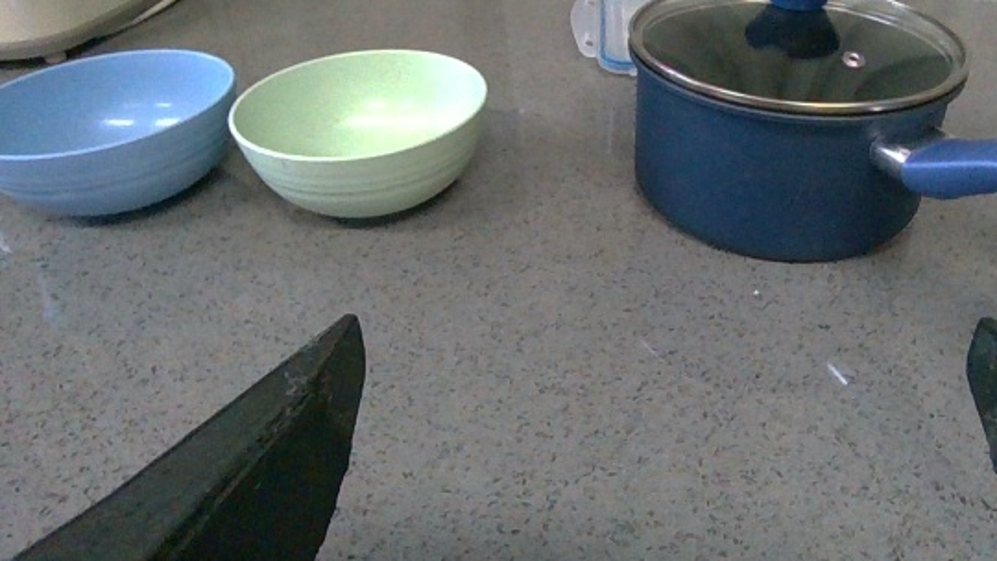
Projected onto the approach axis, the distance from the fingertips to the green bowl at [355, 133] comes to 31.5 centimetres.
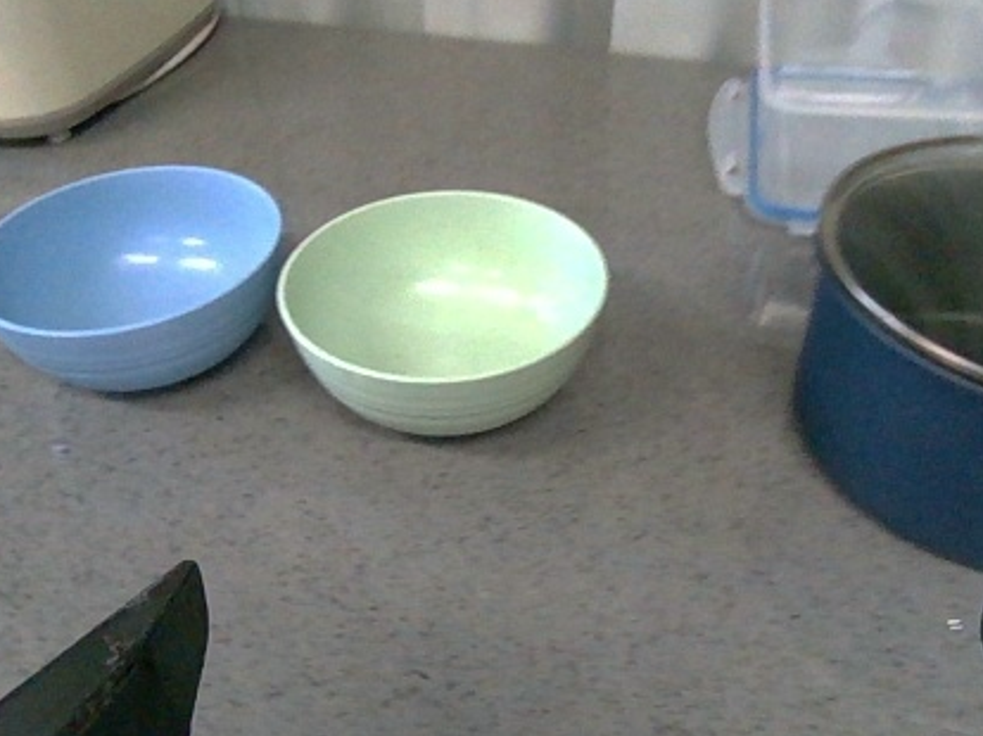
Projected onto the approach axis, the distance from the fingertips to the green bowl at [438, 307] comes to 31.7 centimetres.
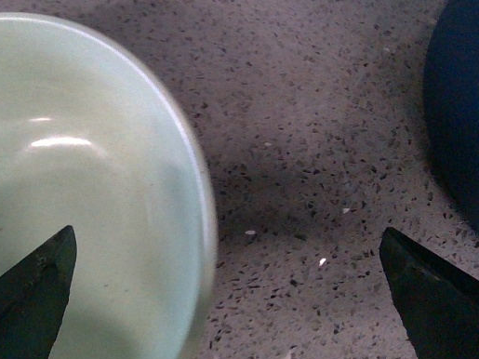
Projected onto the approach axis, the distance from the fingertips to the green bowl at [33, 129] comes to 5.4 centimetres.
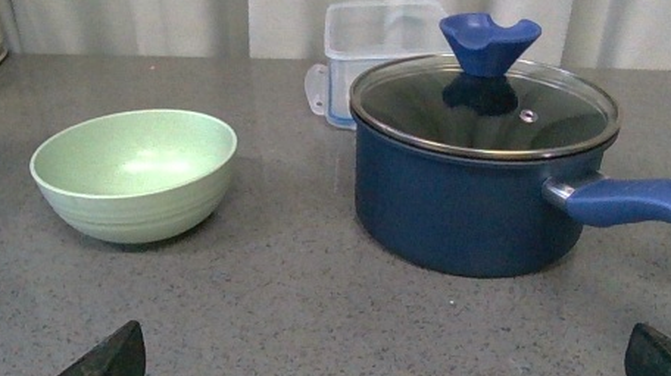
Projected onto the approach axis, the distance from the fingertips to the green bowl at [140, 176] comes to 31.6 centimetres.
